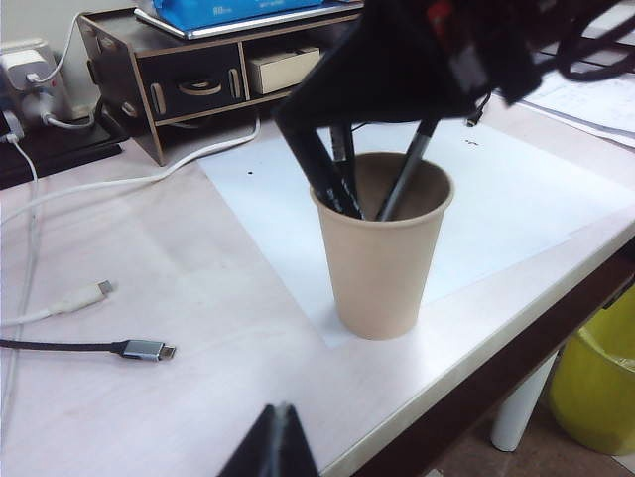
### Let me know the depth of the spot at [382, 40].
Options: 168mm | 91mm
168mm

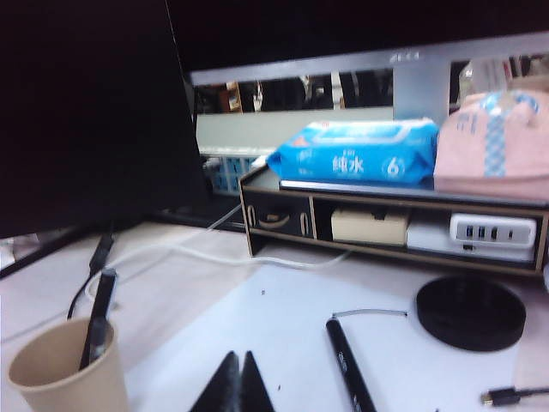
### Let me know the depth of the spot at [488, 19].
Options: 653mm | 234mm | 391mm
391mm

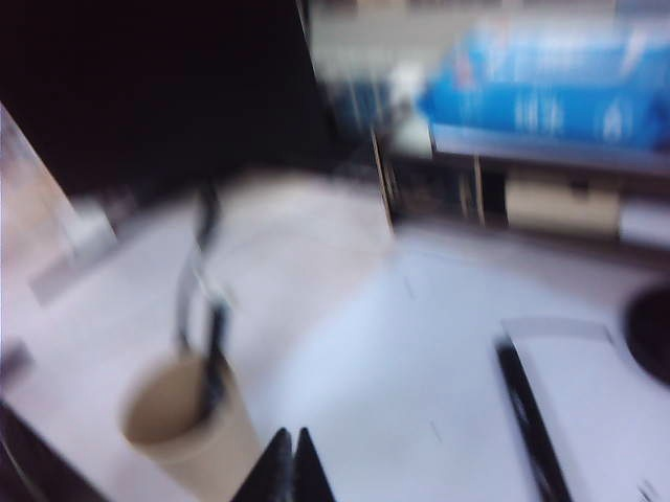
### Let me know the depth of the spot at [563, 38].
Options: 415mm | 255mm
415mm

